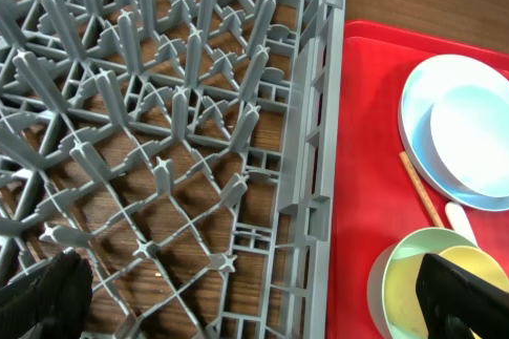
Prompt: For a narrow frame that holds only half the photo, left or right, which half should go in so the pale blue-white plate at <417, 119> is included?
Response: right

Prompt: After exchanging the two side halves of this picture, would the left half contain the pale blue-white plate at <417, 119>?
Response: yes

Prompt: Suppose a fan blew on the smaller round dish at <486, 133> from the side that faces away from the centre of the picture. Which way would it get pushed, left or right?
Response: left

